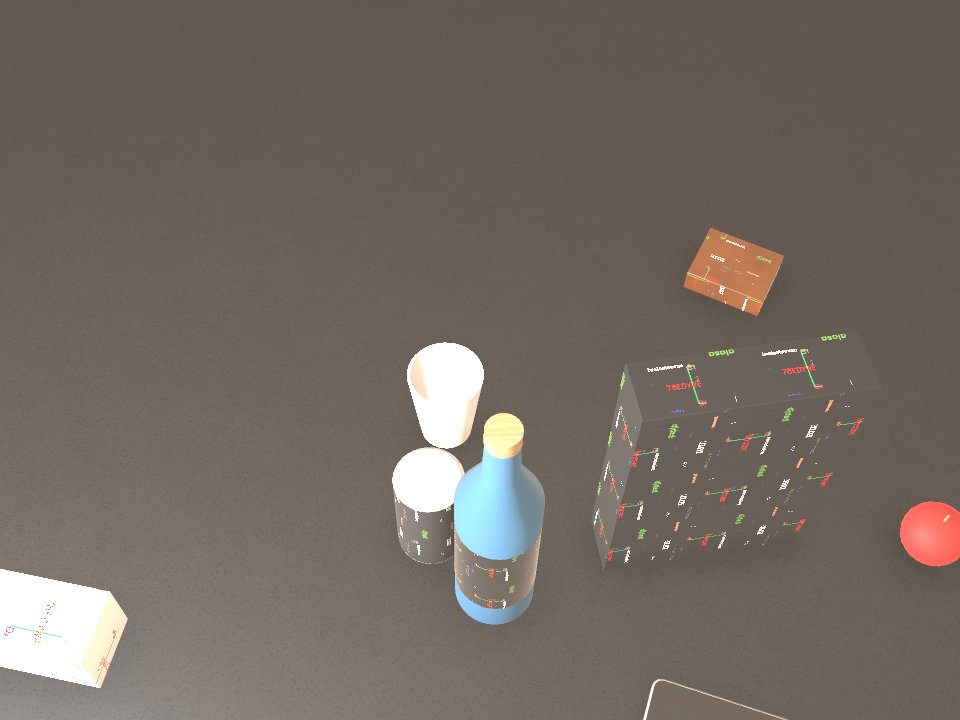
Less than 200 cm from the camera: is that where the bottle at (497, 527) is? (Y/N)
Y.

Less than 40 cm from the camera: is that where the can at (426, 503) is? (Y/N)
N.

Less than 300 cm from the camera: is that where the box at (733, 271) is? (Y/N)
Y.

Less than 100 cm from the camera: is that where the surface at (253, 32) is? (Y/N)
N.

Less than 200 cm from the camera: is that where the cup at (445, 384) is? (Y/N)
Y.

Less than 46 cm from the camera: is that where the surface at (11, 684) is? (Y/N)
N.

